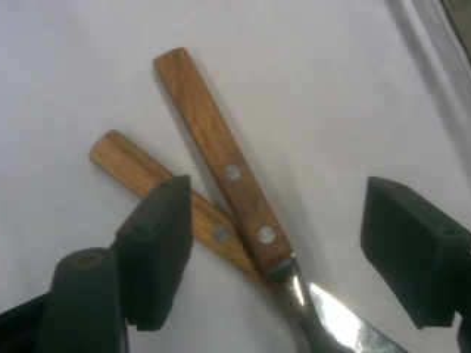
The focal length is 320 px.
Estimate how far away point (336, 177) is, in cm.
14.5
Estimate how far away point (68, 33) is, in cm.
14.4
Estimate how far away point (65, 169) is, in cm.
13.5
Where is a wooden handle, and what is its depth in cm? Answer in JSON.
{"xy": [267, 241], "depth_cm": 11.8}
